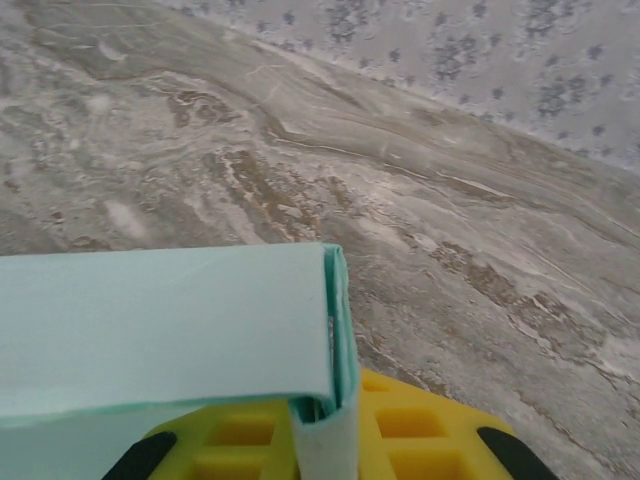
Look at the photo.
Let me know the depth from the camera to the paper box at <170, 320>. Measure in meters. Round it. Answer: 0.06m
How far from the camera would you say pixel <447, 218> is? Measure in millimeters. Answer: 286mm
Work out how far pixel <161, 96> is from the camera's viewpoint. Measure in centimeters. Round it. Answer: 30cm
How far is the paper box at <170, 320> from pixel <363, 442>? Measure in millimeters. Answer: 36mm
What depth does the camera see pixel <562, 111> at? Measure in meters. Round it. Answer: 0.41m
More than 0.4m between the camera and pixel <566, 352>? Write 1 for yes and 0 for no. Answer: 0
